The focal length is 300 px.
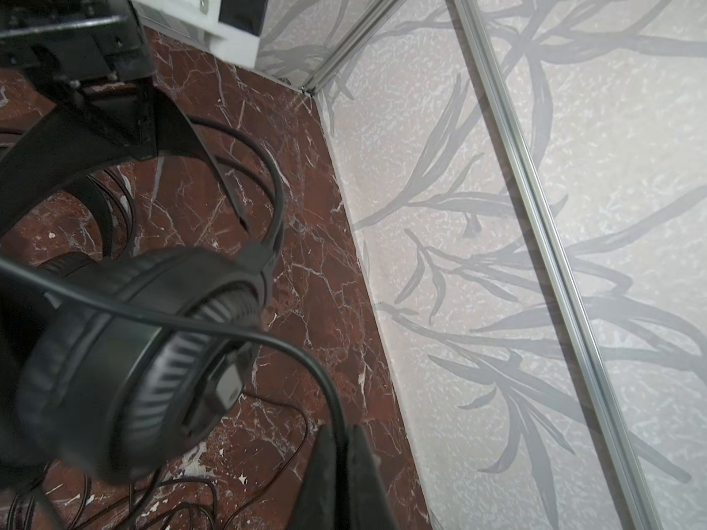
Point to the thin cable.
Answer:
(180, 321)

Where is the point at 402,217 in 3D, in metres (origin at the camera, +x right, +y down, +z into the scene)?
(0.114, -0.105, 0.721)

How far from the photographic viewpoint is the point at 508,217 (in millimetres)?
585

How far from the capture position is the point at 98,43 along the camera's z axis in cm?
14.3

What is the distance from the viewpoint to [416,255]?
707mm

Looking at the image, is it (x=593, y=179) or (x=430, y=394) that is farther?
(x=430, y=394)

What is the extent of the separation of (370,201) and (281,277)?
0.327m

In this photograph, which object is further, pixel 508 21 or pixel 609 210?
pixel 508 21

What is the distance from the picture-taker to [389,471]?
2.078 feet

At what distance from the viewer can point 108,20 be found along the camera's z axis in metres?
0.140

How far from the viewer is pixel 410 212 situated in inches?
27.86

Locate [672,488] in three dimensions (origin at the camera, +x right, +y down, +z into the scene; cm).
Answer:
(48.0, 31.5, 47.7)

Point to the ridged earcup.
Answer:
(143, 367)

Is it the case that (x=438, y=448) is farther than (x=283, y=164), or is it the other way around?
(x=438, y=448)

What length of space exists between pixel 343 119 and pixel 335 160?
0.339ft

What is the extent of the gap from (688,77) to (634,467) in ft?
1.737

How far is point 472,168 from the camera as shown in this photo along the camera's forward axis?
61.7 cm

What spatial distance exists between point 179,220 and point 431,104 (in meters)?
0.548

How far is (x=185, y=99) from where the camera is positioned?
0.513 metres
